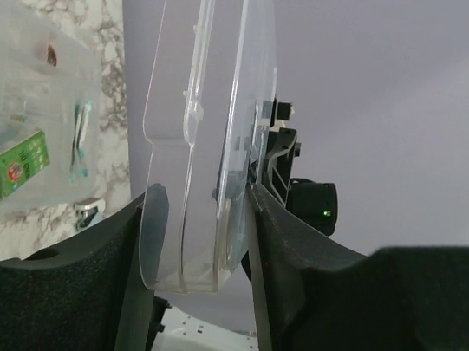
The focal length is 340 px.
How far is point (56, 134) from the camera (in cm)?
30.6
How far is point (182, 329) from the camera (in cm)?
54.6
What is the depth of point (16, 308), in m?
0.04
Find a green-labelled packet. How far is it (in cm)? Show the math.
Location: (7, 166)
Endpoints: (5, 144), (25, 182)
Size in the image = √((25 - 5)² + (182 - 144)²) = 43 px
Actual size ≈ 3.4 cm
Distance = focal length × actual size / size in the image = 340 × 3.4 / 43 = 26.9 cm
